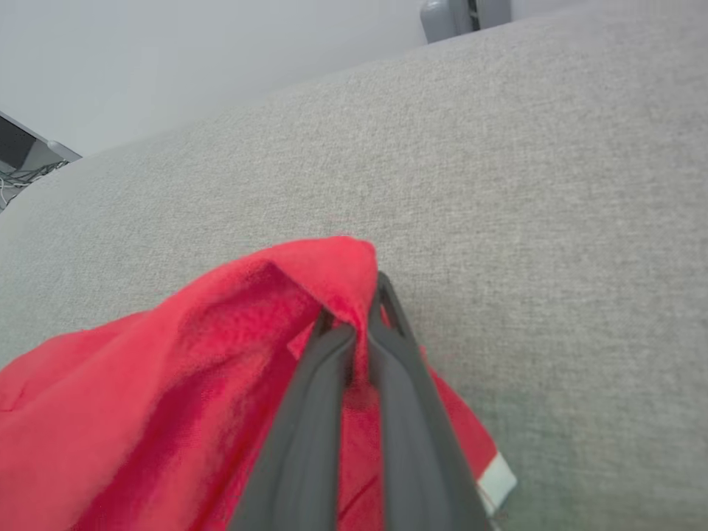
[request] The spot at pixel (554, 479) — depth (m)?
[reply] 0.104
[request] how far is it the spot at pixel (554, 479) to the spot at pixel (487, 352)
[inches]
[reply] 1.7
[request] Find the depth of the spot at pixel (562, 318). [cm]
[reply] 12.1
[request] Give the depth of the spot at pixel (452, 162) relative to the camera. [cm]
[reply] 17.2
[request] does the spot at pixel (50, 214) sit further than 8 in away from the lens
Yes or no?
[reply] yes
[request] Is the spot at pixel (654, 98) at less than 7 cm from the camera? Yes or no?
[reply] no
